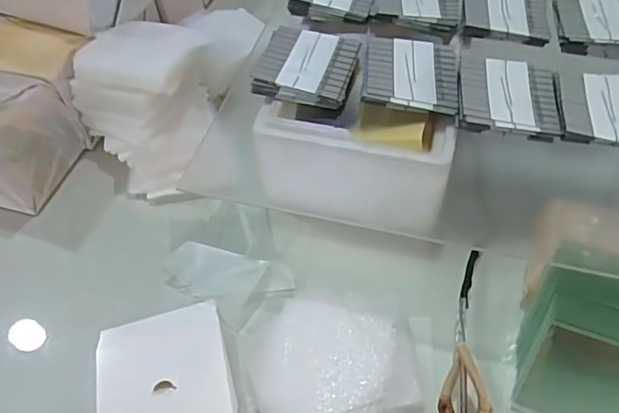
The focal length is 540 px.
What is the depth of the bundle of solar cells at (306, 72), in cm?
48.5
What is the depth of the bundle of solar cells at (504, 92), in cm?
45.4
